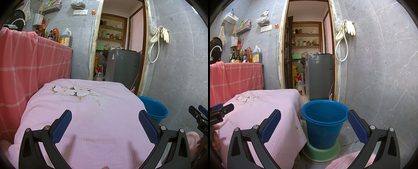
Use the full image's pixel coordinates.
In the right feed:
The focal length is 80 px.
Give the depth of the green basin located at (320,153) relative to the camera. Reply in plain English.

It's 39.3 cm away.

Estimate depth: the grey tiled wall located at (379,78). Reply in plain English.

Somewhere near 45.2 cm.

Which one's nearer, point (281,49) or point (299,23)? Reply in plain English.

Point (281,49) is closest.

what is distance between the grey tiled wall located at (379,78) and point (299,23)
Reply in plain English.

It's about 236.7 cm.

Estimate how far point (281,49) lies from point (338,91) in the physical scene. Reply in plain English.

91.4 cm or so.

